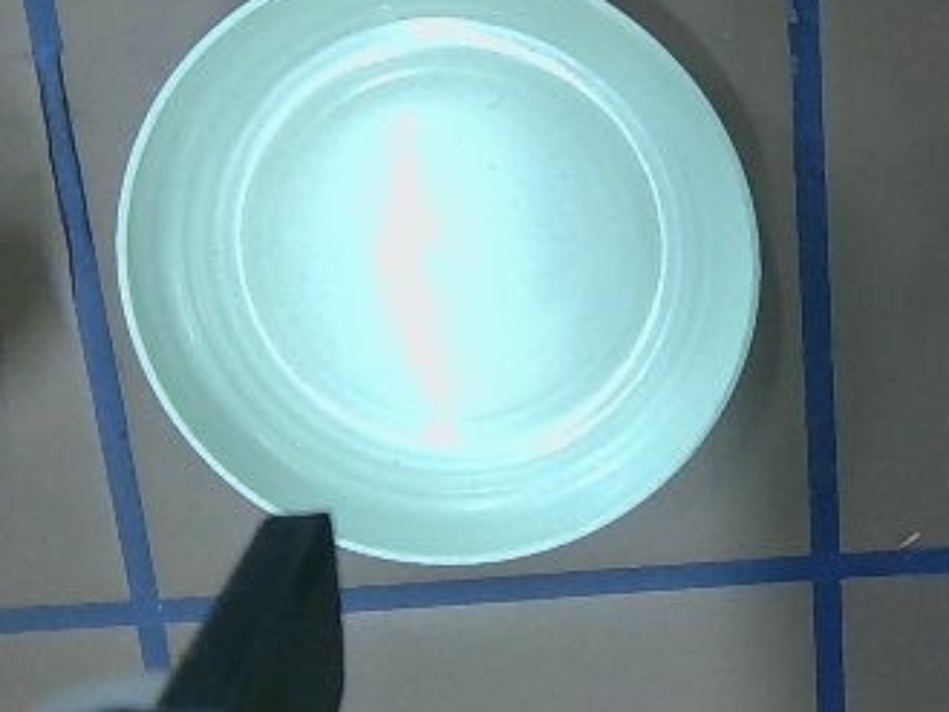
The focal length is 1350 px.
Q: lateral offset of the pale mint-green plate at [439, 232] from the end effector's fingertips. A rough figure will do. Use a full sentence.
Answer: The arm's lateral step to align the jaws with the pale mint-green plate is 8 centimetres to the left.
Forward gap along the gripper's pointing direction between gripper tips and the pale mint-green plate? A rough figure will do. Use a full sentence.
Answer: The forward offset of the pale mint-green plate from the gripper's fingertips along the gripper's axis is 27 centimetres.
